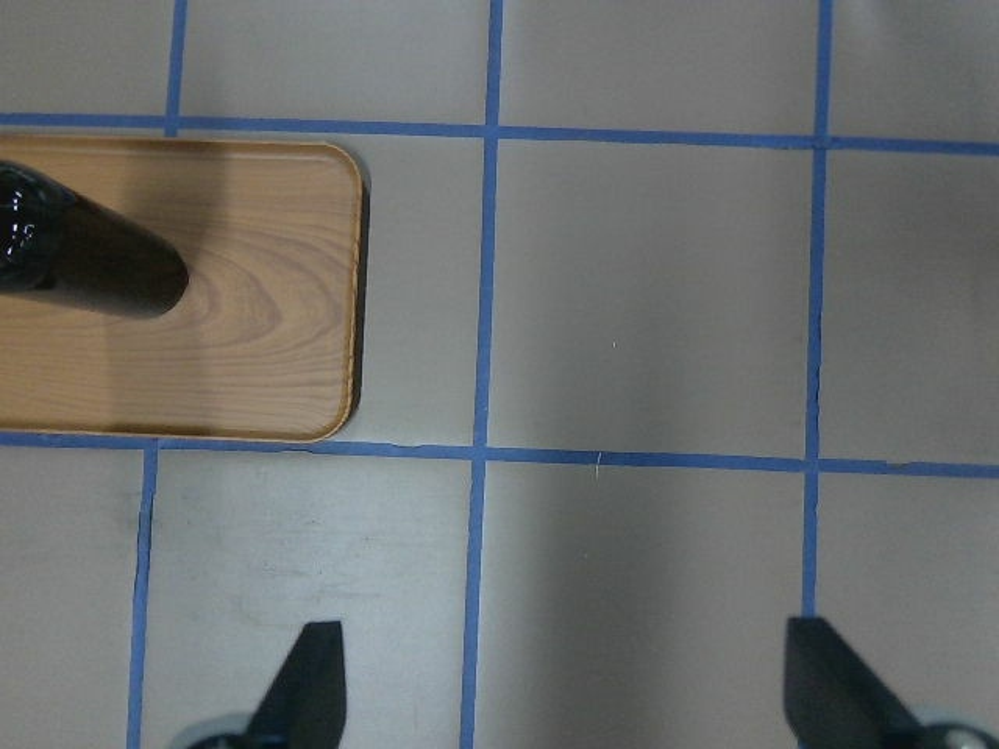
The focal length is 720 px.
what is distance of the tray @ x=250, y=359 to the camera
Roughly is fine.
533 millimetres
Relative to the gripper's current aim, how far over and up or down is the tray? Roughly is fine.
Left: 200 millimetres / up: 30 millimetres
